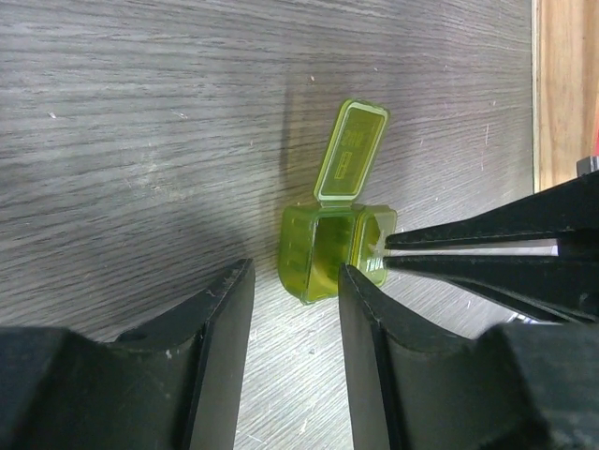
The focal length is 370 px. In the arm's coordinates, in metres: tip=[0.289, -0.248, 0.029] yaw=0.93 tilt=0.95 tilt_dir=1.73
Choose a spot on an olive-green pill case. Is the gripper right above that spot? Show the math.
Olive-green pill case: at (323, 254)
Where the gripper would land: (294, 268)
Error right in the picture ≈ 0.019 m
Error up in the picture ≈ 0.002 m
Picture right, in the arm's axes = (cos(yaw), sin(yaw)) = (cos(0.93), sin(0.93)) = (0.598, 0.802)
Picture up, in the arm's axes = (-sin(yaw), cos(yaw)) = (-0.802, 0.598)
Move = error right * picture right + error up * picture up = 0.019 * (0.598, 0.802) + 0.002 * (-0.802, 0.598) = (0.010, 0.016) m
Goal = tip + move = (0.289, -0.248) + (0.010, 0.016) = (0.299, -0.232) m
Length of the move = sqrt(0.010^2 + 0.016^2) = 0.019 m
Lined up (within 0.02 m)? 0.019 < 0.02, so yes
